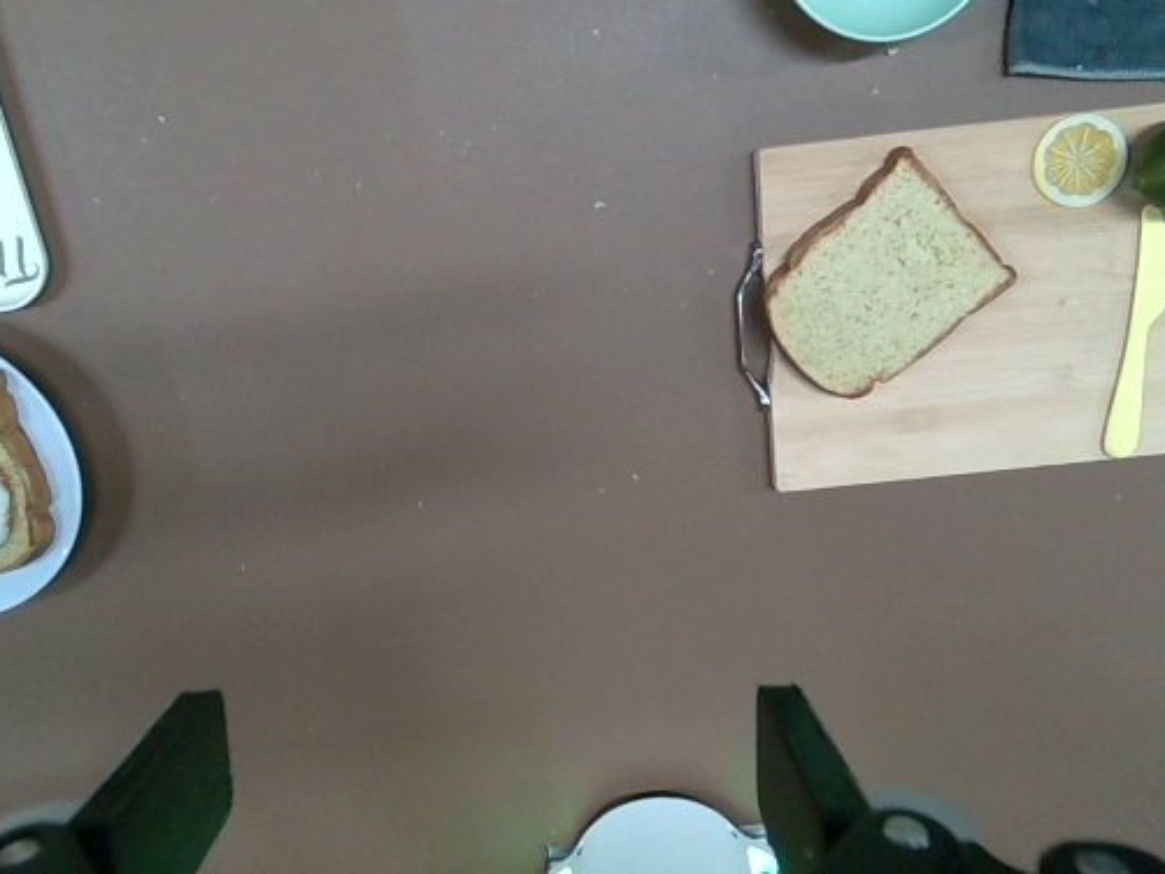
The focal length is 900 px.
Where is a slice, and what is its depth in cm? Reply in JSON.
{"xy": [891, 268], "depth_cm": 57.7}
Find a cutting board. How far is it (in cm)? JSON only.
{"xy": [1010, 393], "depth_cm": 61.7}
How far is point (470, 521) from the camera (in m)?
0.660
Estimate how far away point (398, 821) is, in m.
0.732
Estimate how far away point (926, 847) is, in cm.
10.1
